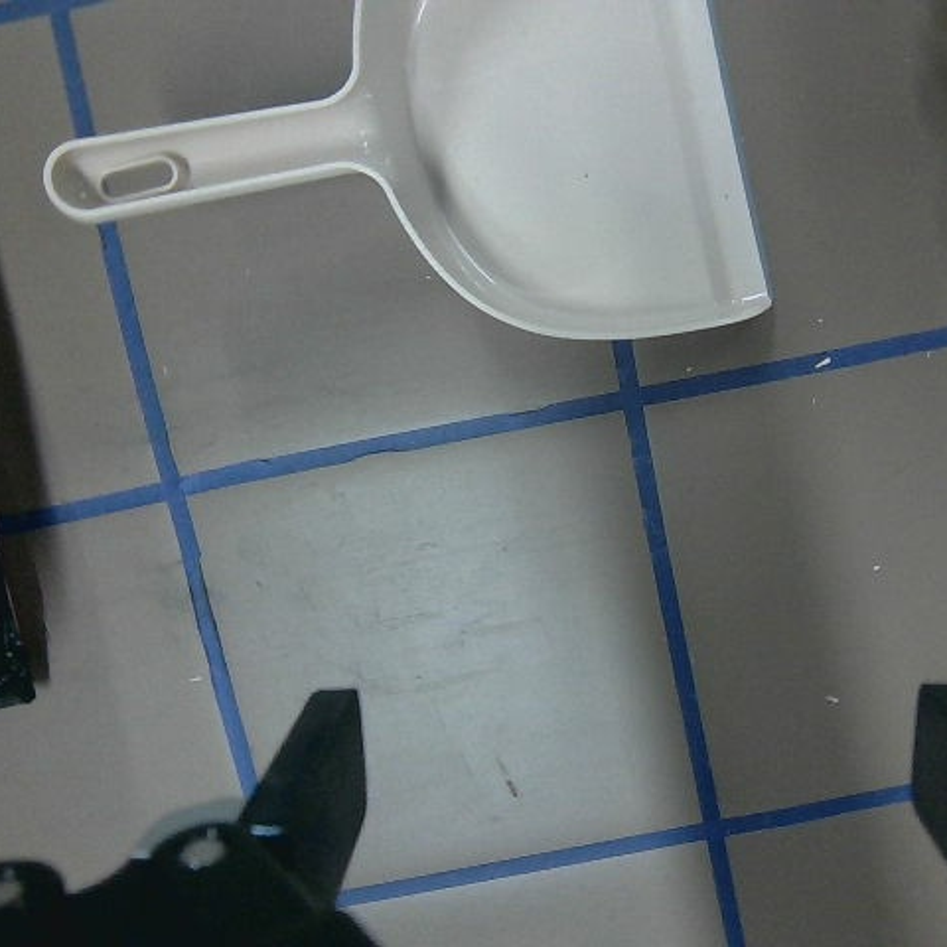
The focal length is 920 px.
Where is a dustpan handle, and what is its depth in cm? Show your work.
Location: (119, 176)
Opposite edges: (47, 188), (373, 131)
Apparent size = sqrt((373 - 47)^2 + (188 - 131)^2) = 331 px
Actual size: about 12.9 cm
Depth = focal length * actual size / apparent size = 920 * 12.9 / 331 = 35.9 cm
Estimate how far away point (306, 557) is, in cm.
47.4
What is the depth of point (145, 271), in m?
0.455
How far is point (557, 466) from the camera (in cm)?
46.9
